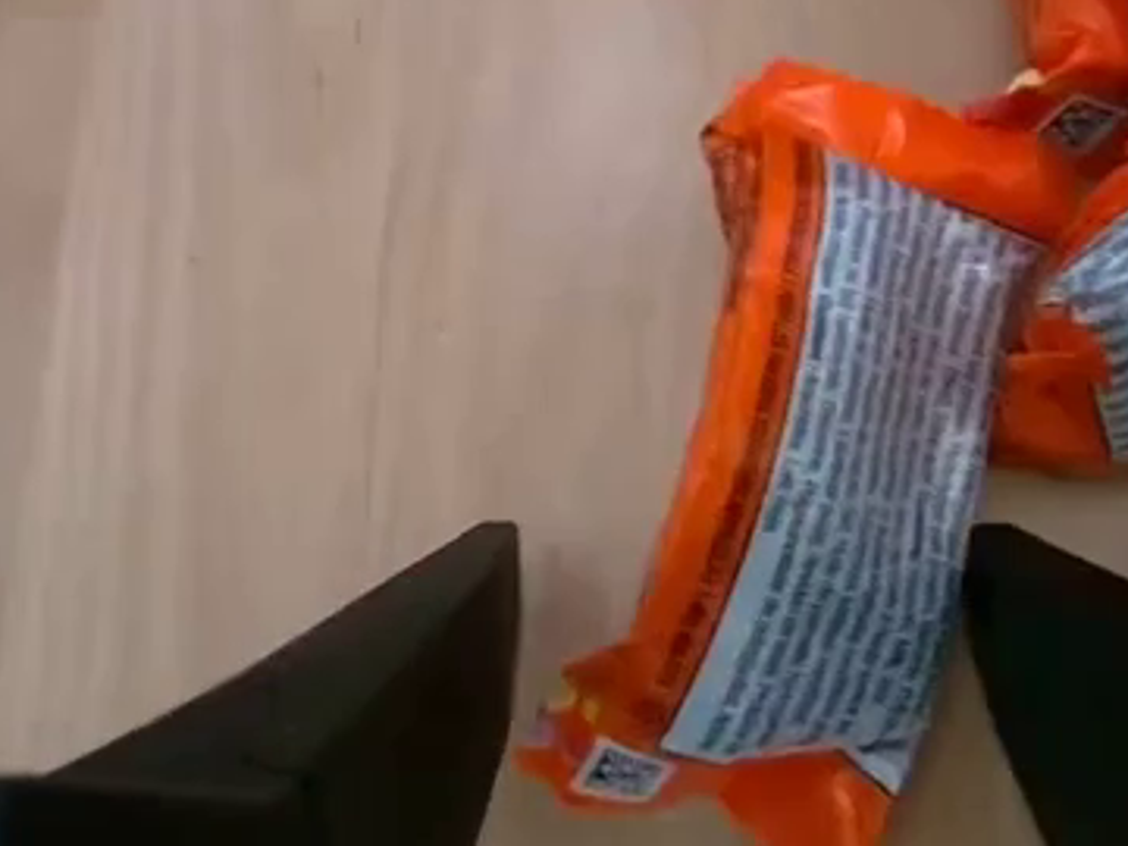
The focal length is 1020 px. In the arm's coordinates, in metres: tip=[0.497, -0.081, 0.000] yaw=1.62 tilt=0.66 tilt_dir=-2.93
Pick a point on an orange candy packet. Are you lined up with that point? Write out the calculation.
Orange candy packet: at (835, 459)
Going straight down, the gripper lands at: (763, 568)
Offset right in the picture ~ 0.007 m
Offset up in the picture ~ 0.008 m
Picture right, in the arm's axes = (cos(yaw), sin(yaw)) = (cos(1.62), sin(1.62)) = (-0.049, 0.999)
Picture up, in the arm's axes = (-sin(yaw), cos(yaw)) = (-0.999, -0.049)
Move = offset right * picture right + offset up * picture up = 0.007 * (-0.049, 0.999) + 0.008 * (-0.999, -0.049) = (-0.008, 0.007) m
Goal = tip + move = (0.497, -0.081) + (-0.008, 0.007) = (0.489, -0.074) m
Length of the move = sqrt((-0.008)**2 + 0.007**2) = 0.011 m
Lined up (within 0.02 m)? 0.011 < 0.02, so yes
